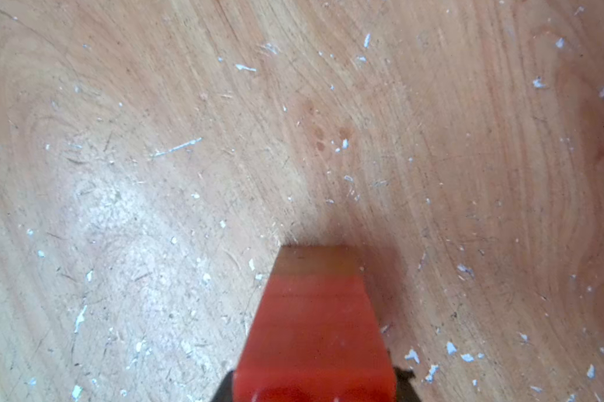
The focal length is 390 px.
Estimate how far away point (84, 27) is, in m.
0.176
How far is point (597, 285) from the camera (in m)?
0.170
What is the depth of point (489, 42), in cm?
16.8
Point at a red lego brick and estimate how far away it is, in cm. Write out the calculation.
Location: (312, 379)
Endpoints: (233, 386), (395, 386)
Apparent span = 395 - 233 = 162 px
Physical span ~ 2.8 cm
Distance = focal length * physical span / apparent span = 390 * 2.8 / 162 = 6.7 cm
